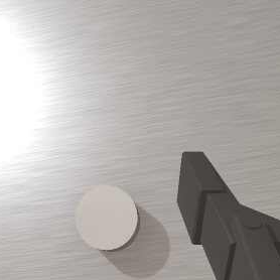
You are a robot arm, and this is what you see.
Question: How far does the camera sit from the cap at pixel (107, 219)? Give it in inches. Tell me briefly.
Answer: Relative to the camera, the cap at pixel (107, 219) sits at a depth of 9.7 in.

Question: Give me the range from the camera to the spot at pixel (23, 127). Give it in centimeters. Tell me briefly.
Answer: From the lens, the spot at pixel (23, 127) is about 28.9 cm away.

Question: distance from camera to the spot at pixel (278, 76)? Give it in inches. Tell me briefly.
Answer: From where the picture was taken, the spot at pixel (278, 76) is about 11.2 in away.

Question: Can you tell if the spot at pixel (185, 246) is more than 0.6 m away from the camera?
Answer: No

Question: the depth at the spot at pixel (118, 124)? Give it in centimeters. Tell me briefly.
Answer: The spot at pixel (118, 124) lies at roughly 28.4 cm from the camera.

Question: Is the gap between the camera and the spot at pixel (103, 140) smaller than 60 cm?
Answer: Yes

